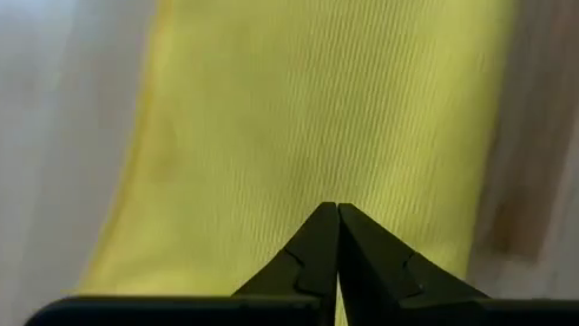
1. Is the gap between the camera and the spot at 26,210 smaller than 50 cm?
Yes.
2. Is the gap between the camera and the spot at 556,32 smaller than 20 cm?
Yes.
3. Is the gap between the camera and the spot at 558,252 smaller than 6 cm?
No.
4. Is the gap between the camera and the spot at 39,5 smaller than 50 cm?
Yes.
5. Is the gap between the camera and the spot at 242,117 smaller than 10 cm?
No.
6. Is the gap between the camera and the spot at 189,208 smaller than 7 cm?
No.
